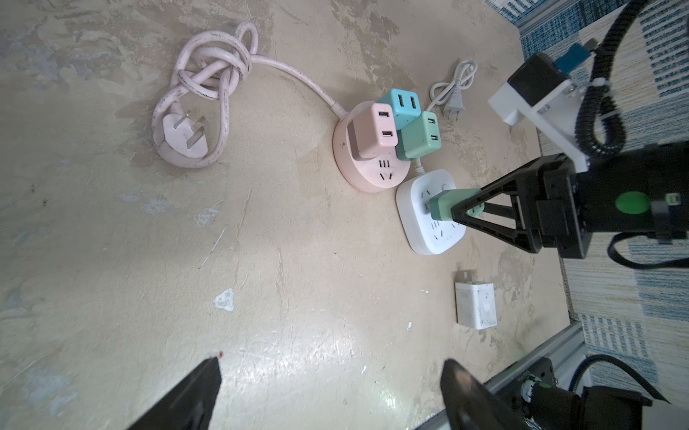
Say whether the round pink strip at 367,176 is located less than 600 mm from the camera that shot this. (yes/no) Yes
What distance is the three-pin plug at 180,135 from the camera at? Somewhere near 18.3 cm.
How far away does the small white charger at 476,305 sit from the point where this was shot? Close to 33.5 cm.
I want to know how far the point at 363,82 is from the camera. Somewhere near 32.7 cm.
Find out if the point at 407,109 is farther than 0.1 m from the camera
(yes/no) Yes
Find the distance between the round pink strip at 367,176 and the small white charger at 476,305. That's roughly 23.7 cm.
